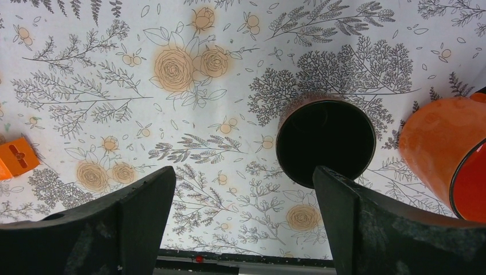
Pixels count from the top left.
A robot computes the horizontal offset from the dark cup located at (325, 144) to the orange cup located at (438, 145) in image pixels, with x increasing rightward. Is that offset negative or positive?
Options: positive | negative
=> positive
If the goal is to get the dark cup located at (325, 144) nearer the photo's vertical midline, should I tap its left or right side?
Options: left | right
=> right
